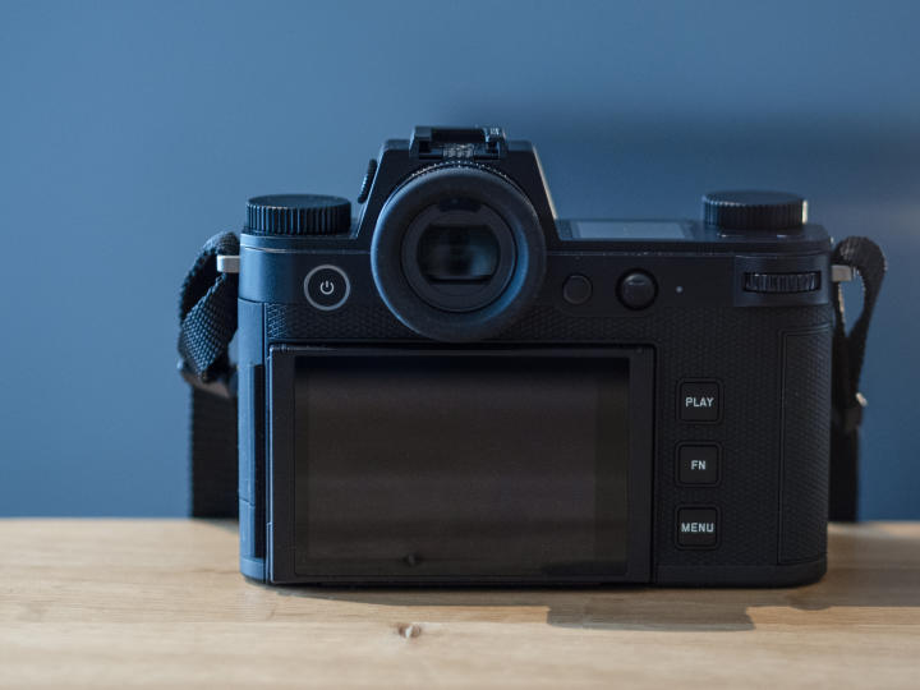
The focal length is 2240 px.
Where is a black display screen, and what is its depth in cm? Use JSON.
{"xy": [460, 467], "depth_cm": 53.0}
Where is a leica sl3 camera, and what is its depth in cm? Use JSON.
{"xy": [521, 383], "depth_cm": 52.7}
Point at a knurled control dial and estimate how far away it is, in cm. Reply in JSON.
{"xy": [297, 215], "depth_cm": 52.1}
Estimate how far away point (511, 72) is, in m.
0.607
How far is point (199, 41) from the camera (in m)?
0.605
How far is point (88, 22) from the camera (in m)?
0.605
